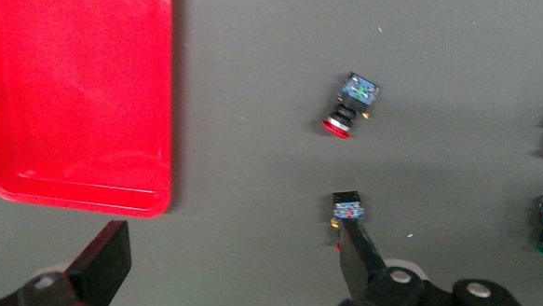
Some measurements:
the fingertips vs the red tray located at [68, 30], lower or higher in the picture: lower
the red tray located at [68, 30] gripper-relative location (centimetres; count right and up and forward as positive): (-24, +13, +31)
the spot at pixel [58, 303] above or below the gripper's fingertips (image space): below
